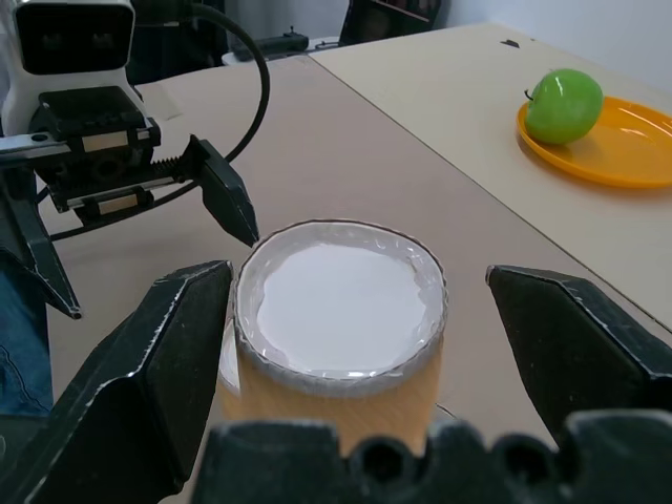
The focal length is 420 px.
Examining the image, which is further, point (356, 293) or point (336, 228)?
point (336, 228)

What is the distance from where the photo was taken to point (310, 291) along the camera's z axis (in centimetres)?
9.8

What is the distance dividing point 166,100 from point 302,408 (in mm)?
542

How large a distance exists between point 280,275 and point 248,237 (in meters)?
0.096

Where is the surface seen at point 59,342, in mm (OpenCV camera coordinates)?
(-183, 63, 277)

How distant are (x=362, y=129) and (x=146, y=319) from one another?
471mm

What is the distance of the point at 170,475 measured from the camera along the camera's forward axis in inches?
2.61

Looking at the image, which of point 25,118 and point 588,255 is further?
point 588,255

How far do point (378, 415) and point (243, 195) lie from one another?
13.5 centimetres

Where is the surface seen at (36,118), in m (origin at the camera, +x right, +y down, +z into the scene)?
(-0.133, -0.060, 0.186)

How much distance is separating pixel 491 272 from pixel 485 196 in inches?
13.05

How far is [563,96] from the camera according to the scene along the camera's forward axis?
0.435 metres

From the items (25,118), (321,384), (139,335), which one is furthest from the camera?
(25,118)

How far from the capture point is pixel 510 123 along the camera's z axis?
51.9cm

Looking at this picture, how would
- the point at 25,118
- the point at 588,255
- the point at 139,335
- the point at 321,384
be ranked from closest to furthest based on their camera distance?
the point at 139,335, the point at 321,384, the point at 25,118, the point at 588,255

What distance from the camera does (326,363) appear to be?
8.5 centimetres

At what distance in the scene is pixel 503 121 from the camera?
0.521 metres

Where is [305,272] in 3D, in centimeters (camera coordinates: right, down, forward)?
(-0.6, 0.6, 10.4)

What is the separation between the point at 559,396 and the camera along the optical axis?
7.5cm

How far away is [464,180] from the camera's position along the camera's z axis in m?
0.429

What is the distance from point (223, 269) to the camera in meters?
0.108

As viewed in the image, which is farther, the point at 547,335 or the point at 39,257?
the point at 39,257

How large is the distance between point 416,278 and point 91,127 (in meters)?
0.156
